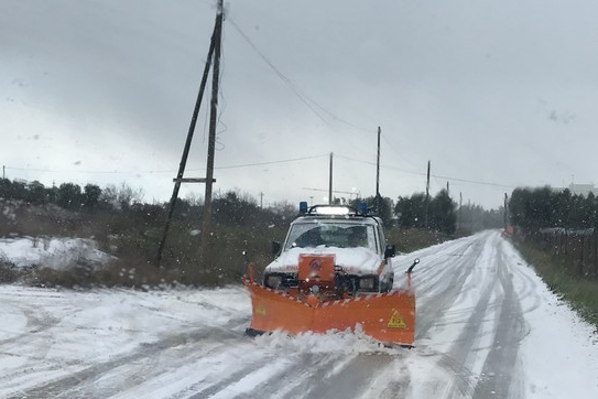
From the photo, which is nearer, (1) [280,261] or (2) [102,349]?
(2) [102,349]

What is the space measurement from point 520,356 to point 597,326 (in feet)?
12.1

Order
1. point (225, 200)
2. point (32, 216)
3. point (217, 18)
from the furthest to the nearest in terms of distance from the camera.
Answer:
point (225, 200)
point (32, 216)
point (217, 18)

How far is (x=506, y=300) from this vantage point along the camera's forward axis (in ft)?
58.1

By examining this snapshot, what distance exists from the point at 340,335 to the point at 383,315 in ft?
2.23

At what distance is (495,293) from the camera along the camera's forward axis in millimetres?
19259

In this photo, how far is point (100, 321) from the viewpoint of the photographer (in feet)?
37.5

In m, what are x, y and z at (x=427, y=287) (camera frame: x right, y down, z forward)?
(3.91, 2.66, 20.69)

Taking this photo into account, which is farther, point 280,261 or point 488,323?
point 488,323

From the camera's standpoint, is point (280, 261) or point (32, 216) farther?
point (32, 216)

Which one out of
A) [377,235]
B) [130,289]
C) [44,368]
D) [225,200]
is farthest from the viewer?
[225,200]

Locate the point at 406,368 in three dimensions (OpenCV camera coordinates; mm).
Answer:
(1358, 2128, 8550)

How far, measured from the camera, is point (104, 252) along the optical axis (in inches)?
760

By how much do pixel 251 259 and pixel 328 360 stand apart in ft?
45.9

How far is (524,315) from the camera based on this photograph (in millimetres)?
14751

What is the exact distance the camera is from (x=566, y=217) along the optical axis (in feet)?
203

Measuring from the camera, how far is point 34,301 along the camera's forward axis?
44.5ft

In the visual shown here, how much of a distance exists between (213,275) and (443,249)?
35084 millimetres

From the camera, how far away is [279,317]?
10.2m

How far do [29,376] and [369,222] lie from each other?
258 inches

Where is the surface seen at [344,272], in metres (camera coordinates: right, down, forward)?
(0.69, 1.13, 10.48)

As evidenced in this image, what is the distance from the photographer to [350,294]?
10.4 m

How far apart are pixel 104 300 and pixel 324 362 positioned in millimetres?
6958
